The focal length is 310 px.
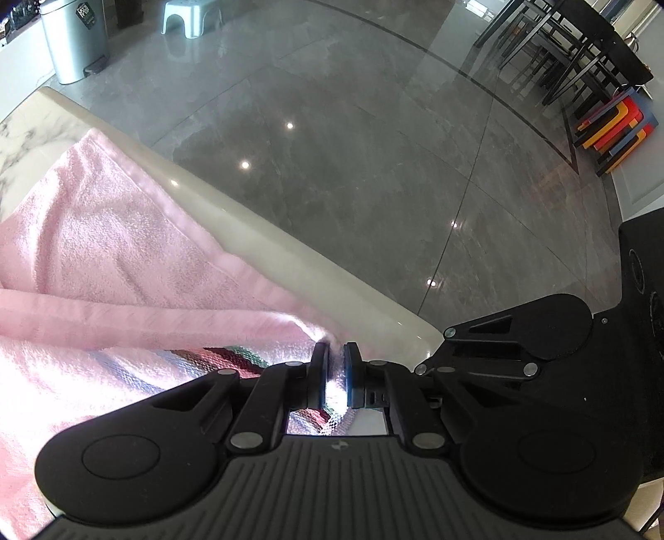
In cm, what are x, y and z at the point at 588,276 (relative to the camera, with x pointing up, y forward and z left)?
(0.5, 97.9, -104.5)

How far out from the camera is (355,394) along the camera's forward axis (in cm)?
10.2

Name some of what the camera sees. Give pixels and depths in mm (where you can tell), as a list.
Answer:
- marble table (248,232): 204 mm
- striped band (233,357)
- pink towel (124,232): 179 mm

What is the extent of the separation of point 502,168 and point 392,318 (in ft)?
3.551

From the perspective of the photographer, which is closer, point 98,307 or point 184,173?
point 98,307

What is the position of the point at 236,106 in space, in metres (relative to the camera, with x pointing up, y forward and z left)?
(0.493, 0.766, 0.289)

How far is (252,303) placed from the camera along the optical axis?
0.615 feet

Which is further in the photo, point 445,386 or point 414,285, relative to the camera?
point 414,285

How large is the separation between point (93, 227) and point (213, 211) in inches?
3.76

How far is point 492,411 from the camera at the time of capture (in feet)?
0.214

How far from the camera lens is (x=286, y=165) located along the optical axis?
28.92 inches

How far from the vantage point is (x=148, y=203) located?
7.51 inches

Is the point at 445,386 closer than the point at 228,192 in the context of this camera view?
Yes

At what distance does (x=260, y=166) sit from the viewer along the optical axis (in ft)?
2.346

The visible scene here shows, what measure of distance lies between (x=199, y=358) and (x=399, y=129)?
943 mm

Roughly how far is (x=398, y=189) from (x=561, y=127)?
5.472 feet

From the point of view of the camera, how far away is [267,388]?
85mm

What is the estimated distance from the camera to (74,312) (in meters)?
0.149
